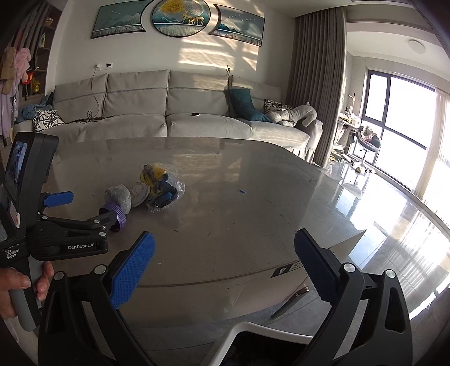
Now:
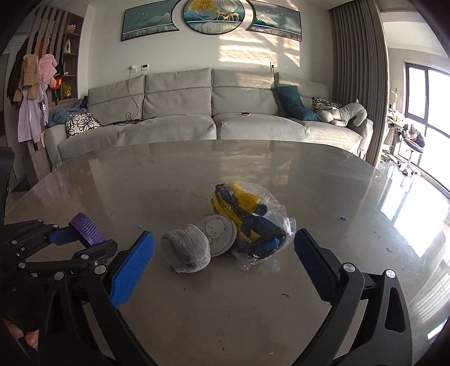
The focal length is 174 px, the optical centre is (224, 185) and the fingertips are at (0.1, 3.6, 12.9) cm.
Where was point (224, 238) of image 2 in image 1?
[141, 194]
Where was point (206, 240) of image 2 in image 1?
[128, 192]
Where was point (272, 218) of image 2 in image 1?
[169, 181]
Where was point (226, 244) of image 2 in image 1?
[141, 197]
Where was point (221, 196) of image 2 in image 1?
[145, 172]
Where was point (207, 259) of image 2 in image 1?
[127, 202]
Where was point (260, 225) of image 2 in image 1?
[161, 185]
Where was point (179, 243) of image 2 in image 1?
[113, 192]
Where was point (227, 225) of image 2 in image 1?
[144, 187]
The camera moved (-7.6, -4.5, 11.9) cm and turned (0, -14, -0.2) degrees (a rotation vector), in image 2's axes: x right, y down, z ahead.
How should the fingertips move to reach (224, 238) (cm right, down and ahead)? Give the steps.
Match in image 1: (141, 194)
Lens distortion: small
Without the rotation = (141, 194) rotated by (0, 14, 0.2) degrees = (189, 193)
Disparity in y = 193 - 238 = -45 px
Pixels from centre = 193 - 185 = 8 px
Depth = (focal length × move down - pixels from centre × move ahead) / disparity = (174 × (-4.5) - 8 × 11.9) / (-45) = (-783 - 95.2) / (-45) = -878.2 / (-45) = 19.5 cm
Right of the camera ≈ -0.1 cm
Down from the camera ≈ 6.2 cm
Offset = (right, down, depth) - fingertips = (-0.1, 6.2, 19.5) - (0.1, 3.6, 12.9) = (-0.2, 2.6, 6.6) cm
Would closing now pinch that exact spot? no
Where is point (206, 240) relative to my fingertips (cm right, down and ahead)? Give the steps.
Match in image 1: (128, 192)
Lens distortion: noticeable, but triangulation still works here
Without the rotation = (128, 192) rotated by (0, 14, 0.2) degrees = (178, 191)
Disparity in y = 191 - 240 = -49 px
Pixels from centre = 191 - 185 = 6 px
Depth = (focal length × move down - pixels from centre × move ahead) / disparity = (174 × (-4.5) - 6 × 11.9) / (-49) = (-783 - 71.4) / (-49) = -854.4 / (-49) = 17.4 cm
Right of the camera ≈ -1.9 cm
Down from the camera ≈ 5.7 cm
Offset = (right, down, depth) - fingertips = (-1.9, 5.7, 17.4) - (0.1, 3.6, 12.9) = (-2.0, 2.1, 4.5) cm
Would closing now pinch that exact spot? no
